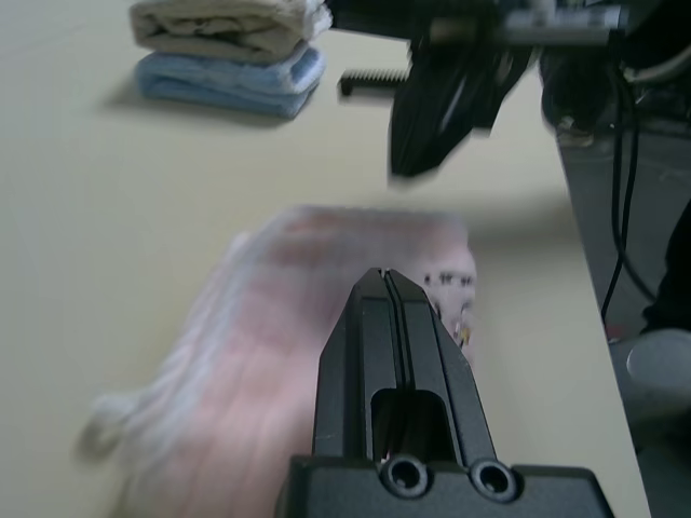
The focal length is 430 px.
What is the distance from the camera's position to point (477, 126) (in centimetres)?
20.6

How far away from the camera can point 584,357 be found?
230 mm

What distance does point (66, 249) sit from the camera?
0.255m

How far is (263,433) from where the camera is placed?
5.91 inches

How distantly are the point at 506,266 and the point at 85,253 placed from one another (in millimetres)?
261

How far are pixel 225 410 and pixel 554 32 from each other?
0.200m

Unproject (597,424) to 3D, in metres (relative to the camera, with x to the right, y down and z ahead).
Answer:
(0.119, 0.078, 0.202)

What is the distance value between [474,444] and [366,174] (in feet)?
0.940

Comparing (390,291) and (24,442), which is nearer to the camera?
(390,291)

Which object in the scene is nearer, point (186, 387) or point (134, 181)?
point (186, 387)

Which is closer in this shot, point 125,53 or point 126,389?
point 126,389

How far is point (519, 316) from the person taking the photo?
246 mm

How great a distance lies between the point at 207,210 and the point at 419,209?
15.0 cm

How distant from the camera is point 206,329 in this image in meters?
0.175

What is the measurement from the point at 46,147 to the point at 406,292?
0.341 meters

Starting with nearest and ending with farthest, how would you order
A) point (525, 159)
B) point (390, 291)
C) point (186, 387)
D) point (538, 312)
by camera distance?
1. point (390, 291)
2. point (186, 387)
3. point (538, 312)
4. point (525, 159)

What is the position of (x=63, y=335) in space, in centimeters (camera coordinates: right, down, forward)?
(-14.3, 3.7, 21.5)

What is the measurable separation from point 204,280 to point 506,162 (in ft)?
0.898

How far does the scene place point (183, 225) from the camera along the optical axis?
0.921 ft

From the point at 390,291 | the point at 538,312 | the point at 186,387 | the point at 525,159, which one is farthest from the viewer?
the point at 525,159

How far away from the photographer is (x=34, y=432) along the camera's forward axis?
180 millimetres

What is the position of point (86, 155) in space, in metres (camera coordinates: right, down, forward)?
(-0.198, -0.081, 0.324)

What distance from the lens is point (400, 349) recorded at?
92 mm
